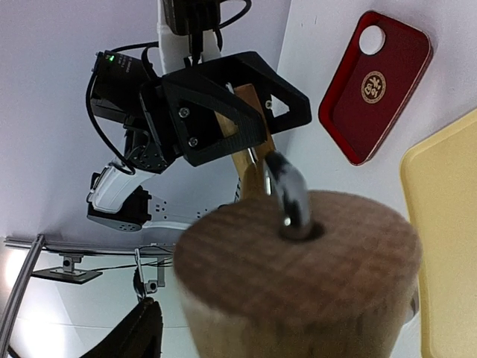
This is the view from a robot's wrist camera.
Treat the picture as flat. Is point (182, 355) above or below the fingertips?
below
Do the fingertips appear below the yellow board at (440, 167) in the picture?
yes
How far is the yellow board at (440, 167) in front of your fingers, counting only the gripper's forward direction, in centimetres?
17.1
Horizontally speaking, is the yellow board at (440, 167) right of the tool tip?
yes
